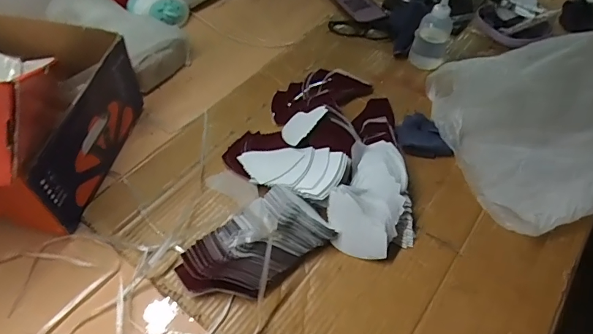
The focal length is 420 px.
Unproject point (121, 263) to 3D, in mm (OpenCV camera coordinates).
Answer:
(-235, 129, 566)

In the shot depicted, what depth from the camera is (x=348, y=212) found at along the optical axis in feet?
1.896

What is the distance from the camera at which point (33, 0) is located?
0.911m

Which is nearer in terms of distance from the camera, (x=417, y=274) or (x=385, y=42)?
(x=417, y=274)

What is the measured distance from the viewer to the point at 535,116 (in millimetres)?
717

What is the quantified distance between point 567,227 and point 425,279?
23.0 cm

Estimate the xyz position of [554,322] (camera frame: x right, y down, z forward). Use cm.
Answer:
(33.4, 20.0, 54.6)

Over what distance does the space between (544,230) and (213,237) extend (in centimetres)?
46.8

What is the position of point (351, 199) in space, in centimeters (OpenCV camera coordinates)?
(7.4, 4.4, 57.3)

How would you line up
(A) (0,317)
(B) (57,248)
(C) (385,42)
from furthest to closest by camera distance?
(C) (385,42) > (B) (57,248) > (A) (0,317)

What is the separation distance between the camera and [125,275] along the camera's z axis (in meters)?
0.558

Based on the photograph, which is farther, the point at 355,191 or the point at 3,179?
the point at 355,191

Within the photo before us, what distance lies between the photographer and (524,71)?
714 millimetres

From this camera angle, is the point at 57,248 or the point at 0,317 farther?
the point at 57,248

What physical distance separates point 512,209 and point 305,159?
12.55 inches

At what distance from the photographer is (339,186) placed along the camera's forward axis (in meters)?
0.576

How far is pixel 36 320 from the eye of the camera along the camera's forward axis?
51.6cm

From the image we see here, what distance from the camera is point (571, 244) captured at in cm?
59.4

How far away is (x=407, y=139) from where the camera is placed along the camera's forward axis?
69.4cm

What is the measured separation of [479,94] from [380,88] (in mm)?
175

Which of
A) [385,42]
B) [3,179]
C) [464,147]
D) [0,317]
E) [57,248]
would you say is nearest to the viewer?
[3,179]

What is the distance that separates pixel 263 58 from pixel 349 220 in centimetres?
46.8

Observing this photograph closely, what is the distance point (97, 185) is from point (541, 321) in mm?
640
